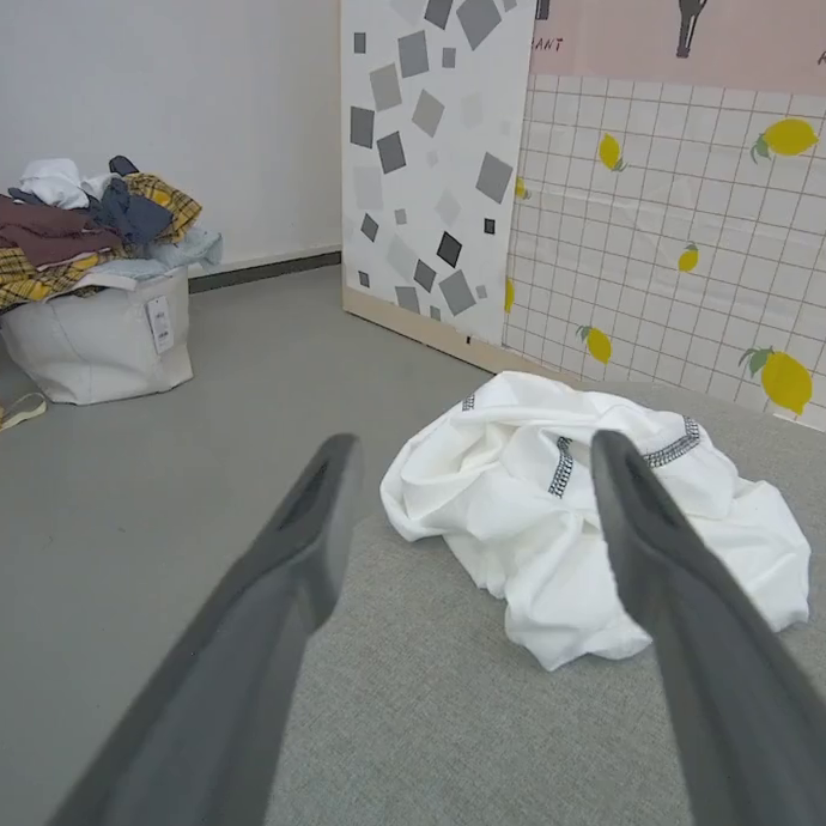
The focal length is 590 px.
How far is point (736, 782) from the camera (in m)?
0.066
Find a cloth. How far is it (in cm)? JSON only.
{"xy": [489, 477], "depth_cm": 31.6}
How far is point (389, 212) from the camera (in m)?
1.443
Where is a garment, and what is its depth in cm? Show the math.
Location: (58, 235)
Edge pixels: (38, 266), (49, 208)
Apparent size = √((49 - 38)² + (266 - 208)²) = 59 px
True size ≈ 10.4 cm
Distance from the camera = focal length · true size / apparent size = 590 · 10.4 / 59 = 104.0 cm
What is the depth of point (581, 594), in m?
0.273
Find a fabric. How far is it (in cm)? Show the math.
Location: (53, 181)
Edge pixels: (19, 183), (82, 183)
Apparent size = 82 - 19 = 63 px
True size ≈ 10.6 cm
Distance from the camera = focal length · true size / apparent size = 590 · 10.6 / 63 = 99.3 cm
